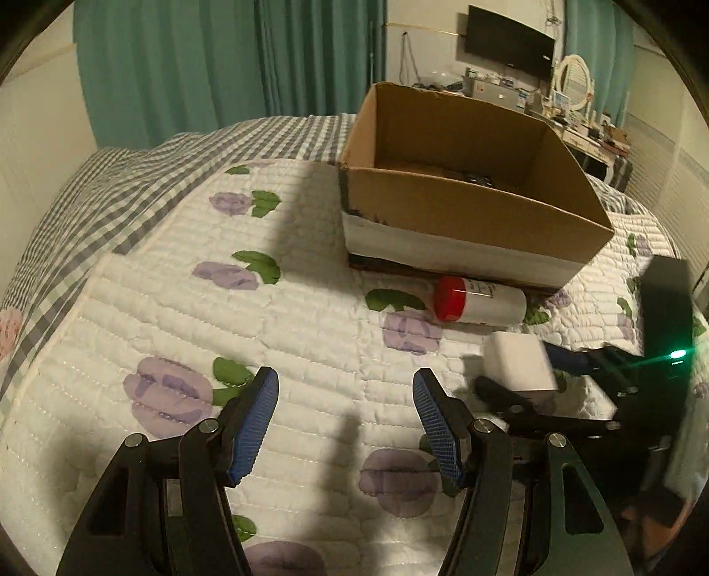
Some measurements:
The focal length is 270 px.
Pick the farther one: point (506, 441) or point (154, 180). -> Point (154, 180), by depth.
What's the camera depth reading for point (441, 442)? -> It's roughly 7.9 centimeters from the lens.
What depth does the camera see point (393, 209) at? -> Roughly 16.7 centimeters from the viewpoint.
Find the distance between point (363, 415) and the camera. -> Point (363, 415) sits about 15.3 centimeters away.
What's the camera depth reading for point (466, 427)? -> I'd say 7.4 centimeters.
